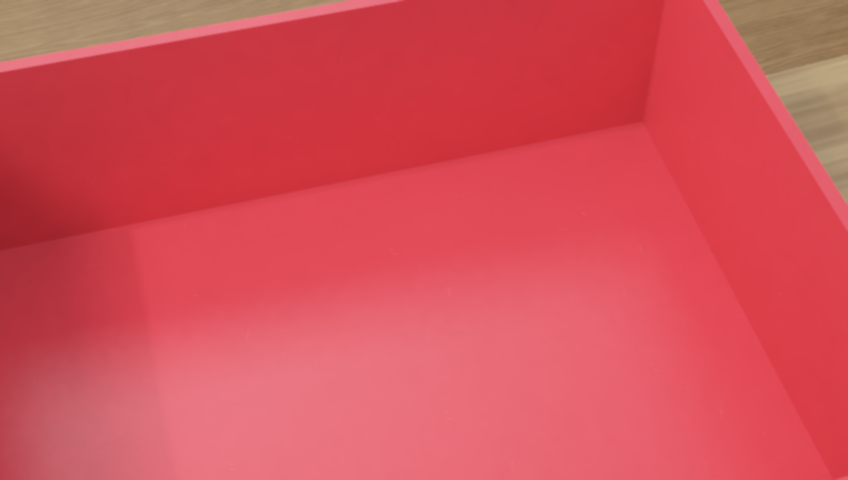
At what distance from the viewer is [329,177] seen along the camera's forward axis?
1.543 feet

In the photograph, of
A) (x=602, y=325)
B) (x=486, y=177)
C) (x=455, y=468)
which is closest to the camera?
(x=455, y=468)

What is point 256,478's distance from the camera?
0.398 meters

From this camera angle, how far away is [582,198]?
18.47 inches

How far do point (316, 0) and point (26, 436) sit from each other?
1.438 metres

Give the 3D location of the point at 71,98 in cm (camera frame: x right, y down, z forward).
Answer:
(-10.9, -4.4, 41.2)

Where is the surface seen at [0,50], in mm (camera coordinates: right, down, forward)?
(-548, -245, 1729)

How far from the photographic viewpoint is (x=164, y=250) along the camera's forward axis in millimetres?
454

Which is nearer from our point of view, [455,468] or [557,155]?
[455,468]

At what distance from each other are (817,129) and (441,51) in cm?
15.4

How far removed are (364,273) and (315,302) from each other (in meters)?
0.020

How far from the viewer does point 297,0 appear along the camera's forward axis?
1.793 m

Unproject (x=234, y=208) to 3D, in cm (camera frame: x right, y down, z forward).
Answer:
(-6.6, -1.1, 46.6)

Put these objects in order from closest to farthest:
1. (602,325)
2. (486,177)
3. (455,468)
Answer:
(455,468) < (602,325) < (486,177)

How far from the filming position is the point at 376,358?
0.426 meters

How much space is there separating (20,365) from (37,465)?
38 mm

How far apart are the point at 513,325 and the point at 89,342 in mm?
137

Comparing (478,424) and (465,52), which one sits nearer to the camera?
(478,424)

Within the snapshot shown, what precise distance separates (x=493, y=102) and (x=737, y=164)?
90mm

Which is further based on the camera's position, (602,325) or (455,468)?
(602,325)

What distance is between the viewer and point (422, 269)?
0.449 metres

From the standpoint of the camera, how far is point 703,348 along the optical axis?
1.405 feet

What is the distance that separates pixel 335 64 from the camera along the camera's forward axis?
431 mm
